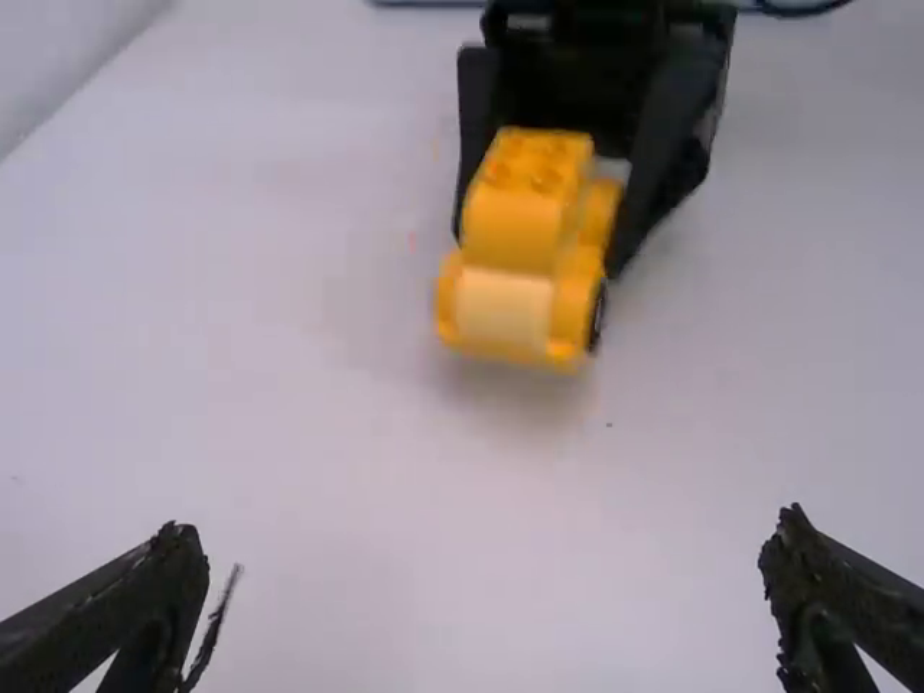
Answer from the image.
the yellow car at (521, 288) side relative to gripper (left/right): Right.
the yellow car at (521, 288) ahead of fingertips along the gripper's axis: 0.105 meters.
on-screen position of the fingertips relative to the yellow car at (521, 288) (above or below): Below.
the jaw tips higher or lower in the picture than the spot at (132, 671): Higher.
